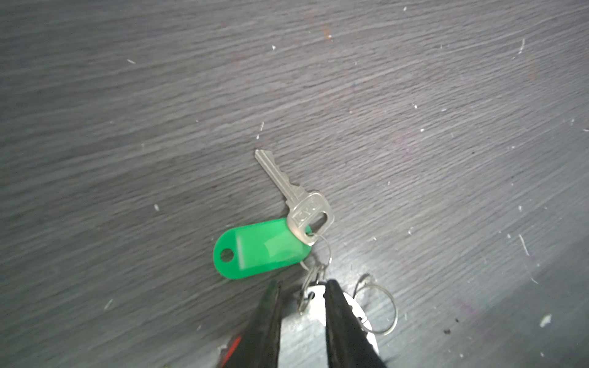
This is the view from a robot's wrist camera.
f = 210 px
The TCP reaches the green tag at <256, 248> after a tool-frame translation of 0.021m to the left, 0.013m up and 0.014m forward.
